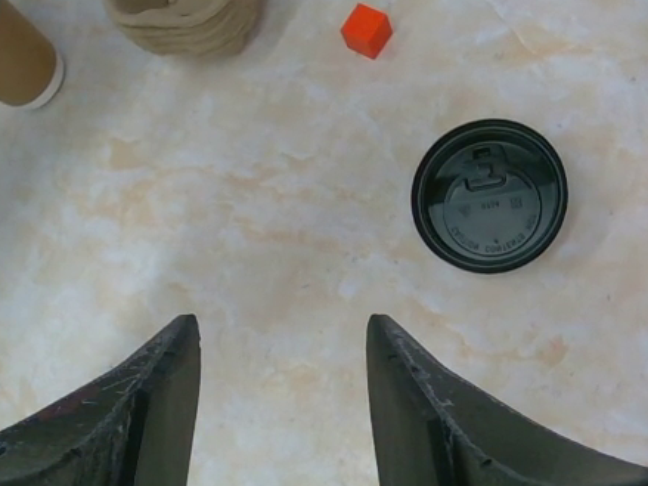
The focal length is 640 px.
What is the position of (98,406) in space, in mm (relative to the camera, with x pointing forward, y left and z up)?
(90, 32, -23)

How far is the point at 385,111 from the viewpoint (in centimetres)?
46.1

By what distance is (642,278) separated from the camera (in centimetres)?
39.3

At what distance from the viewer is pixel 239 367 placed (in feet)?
1.459

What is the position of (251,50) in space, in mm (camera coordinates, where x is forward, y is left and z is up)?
(502, 58, 152)

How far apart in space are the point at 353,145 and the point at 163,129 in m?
0.158

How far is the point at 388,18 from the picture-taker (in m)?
0.478

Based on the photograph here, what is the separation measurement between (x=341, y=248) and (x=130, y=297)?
0.547 ft

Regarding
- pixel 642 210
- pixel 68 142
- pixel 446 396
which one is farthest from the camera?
pixel 68 142

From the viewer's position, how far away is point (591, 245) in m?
0.405

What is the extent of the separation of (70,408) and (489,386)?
347 millimetres

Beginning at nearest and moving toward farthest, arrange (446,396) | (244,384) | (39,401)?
1. (446,396)
2. (244,384)
3. (39,401)

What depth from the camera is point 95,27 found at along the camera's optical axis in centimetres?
54.9

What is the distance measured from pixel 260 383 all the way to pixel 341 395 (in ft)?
0.189

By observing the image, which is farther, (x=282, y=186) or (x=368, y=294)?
(x=282, y=186)

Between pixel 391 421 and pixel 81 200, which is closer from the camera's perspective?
pixel 391 421

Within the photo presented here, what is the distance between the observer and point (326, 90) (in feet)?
1.565

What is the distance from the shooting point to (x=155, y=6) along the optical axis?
1.566 feet

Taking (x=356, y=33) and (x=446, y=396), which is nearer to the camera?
(x=446, y=396)

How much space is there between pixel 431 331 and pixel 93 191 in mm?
290

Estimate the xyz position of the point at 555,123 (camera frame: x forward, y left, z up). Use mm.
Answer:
(428, -153, 79)

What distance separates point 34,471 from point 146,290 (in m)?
0.430

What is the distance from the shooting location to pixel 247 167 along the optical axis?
47.9 cm
